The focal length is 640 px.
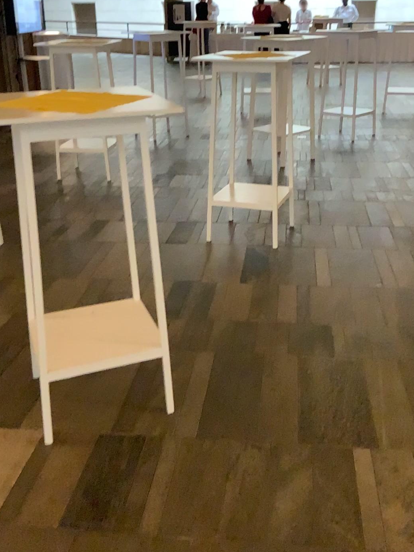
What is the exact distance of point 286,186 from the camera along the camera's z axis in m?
4.02

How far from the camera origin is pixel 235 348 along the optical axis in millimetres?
2980

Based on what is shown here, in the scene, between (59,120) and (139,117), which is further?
(139,117)

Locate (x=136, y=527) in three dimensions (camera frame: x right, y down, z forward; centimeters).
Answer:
(-21, 76, 200)

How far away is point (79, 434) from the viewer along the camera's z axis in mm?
2435

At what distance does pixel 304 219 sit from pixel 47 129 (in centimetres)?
288

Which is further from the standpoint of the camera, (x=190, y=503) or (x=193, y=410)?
(x=193, y=410)

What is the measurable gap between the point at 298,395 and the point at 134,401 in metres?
0.66

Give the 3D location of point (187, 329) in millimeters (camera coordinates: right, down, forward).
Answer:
(-94, 263, 3147)

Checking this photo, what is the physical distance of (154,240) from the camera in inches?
87.3

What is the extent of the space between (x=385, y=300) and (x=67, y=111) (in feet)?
6.62

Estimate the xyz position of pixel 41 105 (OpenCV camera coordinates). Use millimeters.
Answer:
(-564, -579, 2151)

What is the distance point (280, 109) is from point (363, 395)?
193 centimetres

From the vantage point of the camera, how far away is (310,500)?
2.08m

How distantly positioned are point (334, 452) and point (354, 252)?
1.96m

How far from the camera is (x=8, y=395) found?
2.65 meters

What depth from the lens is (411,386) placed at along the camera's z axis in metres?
2.63

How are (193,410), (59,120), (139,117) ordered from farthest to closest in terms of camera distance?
(193,410)
(139,117)
(59,120)

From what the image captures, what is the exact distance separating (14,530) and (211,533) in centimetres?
60

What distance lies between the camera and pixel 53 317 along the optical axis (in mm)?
2624

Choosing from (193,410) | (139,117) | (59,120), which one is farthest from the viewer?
(193,410)

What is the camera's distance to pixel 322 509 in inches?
80.6
